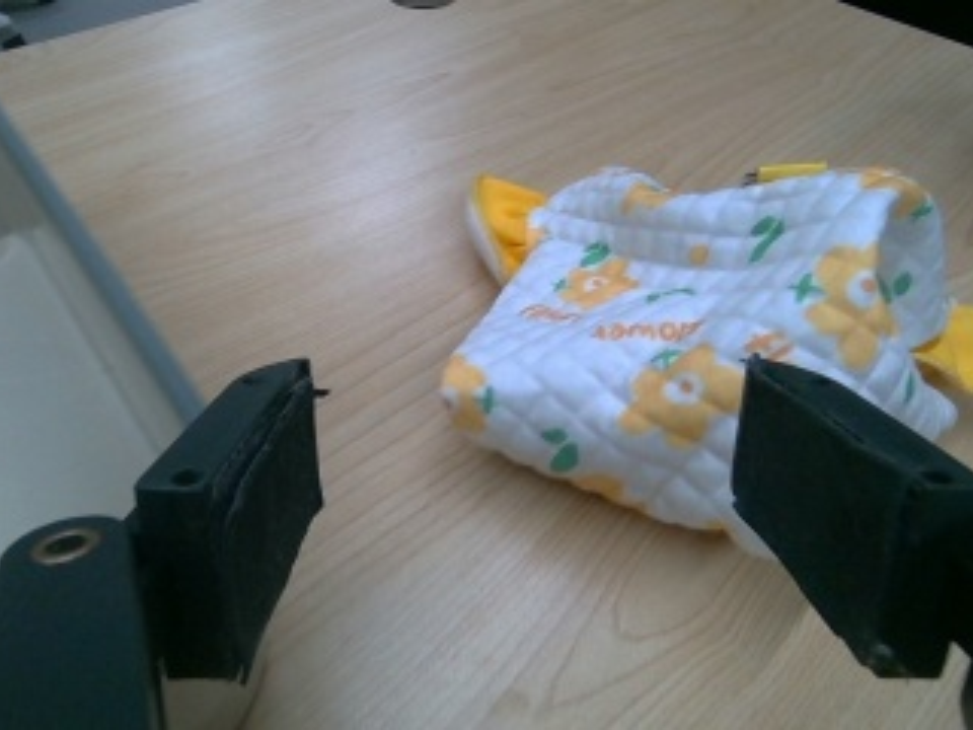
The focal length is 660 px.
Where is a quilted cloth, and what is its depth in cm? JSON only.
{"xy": [670, 281], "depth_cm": 21.2}
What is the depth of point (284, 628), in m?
0.183
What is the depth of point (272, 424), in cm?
8.4
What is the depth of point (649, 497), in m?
0.183
